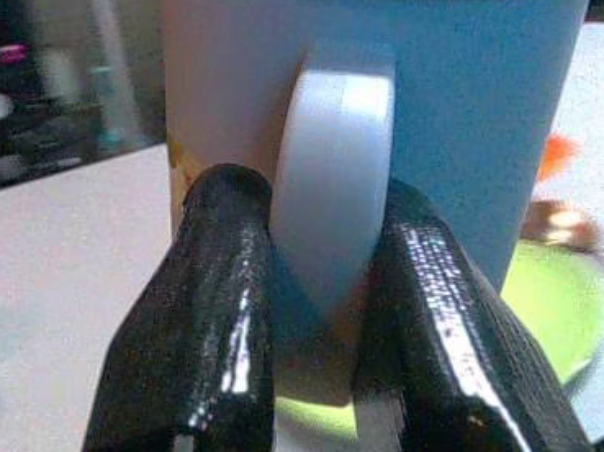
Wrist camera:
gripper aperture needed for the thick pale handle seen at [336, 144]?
13 millimetres
